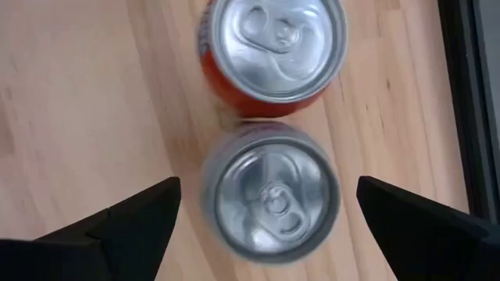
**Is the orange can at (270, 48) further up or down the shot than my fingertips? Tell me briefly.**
The orange can at (270, 48) is further up in the shot.

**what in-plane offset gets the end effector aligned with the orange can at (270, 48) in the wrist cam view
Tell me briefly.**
The move is 2 mm to the left and 55 mm up.

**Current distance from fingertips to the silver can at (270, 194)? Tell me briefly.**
About 8 mm straight-line.

